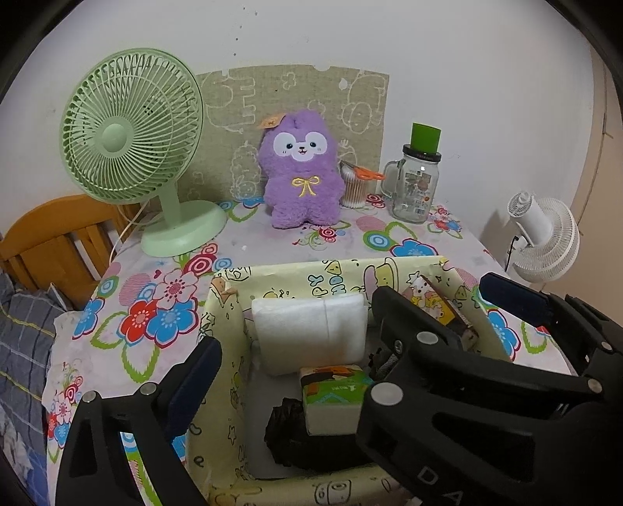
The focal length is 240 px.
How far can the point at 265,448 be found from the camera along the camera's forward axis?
15.1cm

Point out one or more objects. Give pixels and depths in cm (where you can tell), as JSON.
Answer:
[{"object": "white soft pack", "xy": [310, 331], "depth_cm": 17.9}, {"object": "white fan", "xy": [545, 238]}, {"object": "yellow cartoon-print fabric box", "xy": [312, 276], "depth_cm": 18.0}, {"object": "green tissue pack", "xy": [335, 397], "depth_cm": 13.1}, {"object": "purple plush toy", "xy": [300, 175], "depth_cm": 36.1}, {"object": "green desk fan", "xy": [132, 132], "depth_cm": 17.8}]

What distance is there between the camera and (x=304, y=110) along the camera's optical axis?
385 mm

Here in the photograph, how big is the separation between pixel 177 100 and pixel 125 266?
0.28 metres

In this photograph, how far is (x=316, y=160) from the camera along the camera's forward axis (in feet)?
1.19

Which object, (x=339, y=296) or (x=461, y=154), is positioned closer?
(x=339, y=296)

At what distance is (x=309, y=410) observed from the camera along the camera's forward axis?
124 mm

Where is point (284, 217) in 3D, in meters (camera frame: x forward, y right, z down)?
(0.383, -0.048, -0.089)

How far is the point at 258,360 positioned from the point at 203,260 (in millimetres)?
198

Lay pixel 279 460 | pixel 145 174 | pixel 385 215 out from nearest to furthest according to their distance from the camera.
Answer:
pixel 279 460 < pixel 145 174 < pixel 385 215

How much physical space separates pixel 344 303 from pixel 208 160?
0.43 metres

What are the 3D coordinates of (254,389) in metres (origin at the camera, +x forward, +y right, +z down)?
(0.190, -0.053, 0.104)

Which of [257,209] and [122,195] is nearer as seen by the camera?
[122,195]

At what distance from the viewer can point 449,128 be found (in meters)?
0.44

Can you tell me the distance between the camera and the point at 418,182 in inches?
14.87

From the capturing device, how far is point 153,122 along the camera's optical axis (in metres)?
0.18

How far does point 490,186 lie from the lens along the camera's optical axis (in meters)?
0.56

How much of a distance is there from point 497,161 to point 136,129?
829 mm
